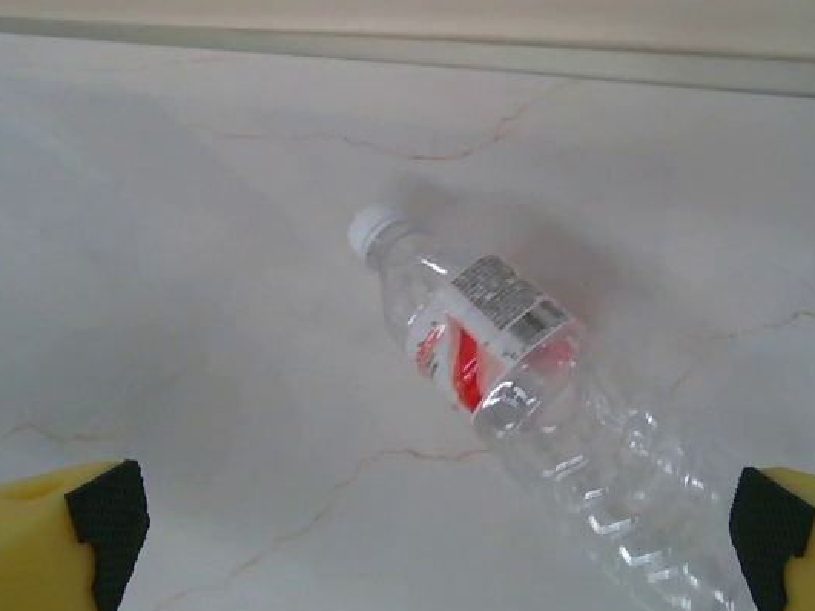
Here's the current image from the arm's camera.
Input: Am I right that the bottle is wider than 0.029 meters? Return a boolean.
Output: true
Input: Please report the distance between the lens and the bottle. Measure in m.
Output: The depth is 0.269 meters.
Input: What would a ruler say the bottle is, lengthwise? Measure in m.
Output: Around 0.238 meters long.
